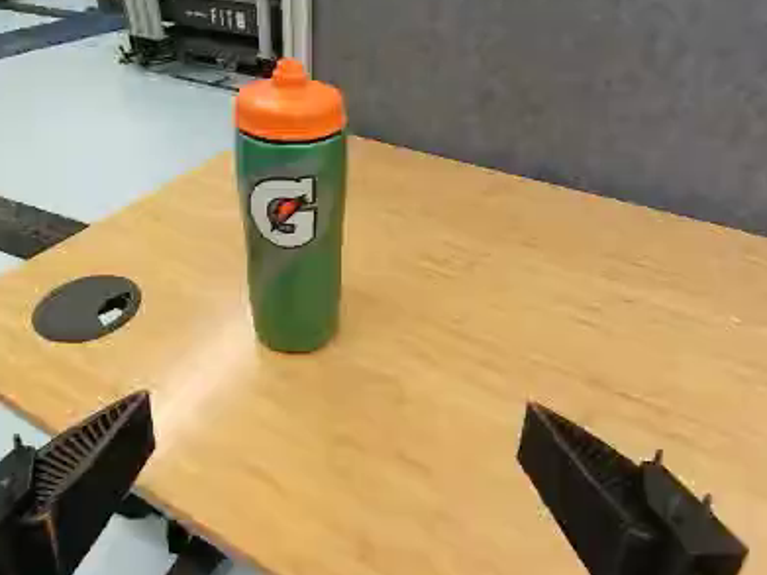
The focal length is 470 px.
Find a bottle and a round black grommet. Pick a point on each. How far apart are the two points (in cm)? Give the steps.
Bottle: pixel (293, 236), depth ≈ 31.8 cm
Round black grommet: pixel (87, 309), depth ≈ 43.3 cm
Difference in the image plane ≈ 20.7 cm
Depth difference = 43.3 - 31.8 = 11.5 cm
Straight-line distance = sqrt(difference in the image plane^2 + depth difference^2) = sqrt(20.7^2 + 11.5^2) = 23.7 cm
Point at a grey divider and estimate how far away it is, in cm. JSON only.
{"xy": [632, 8], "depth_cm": 52.5}
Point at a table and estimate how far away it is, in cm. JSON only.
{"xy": [536, 285], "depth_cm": 48.0}
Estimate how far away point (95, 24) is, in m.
4.516
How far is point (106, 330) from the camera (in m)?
0.414
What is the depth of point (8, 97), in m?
3.005
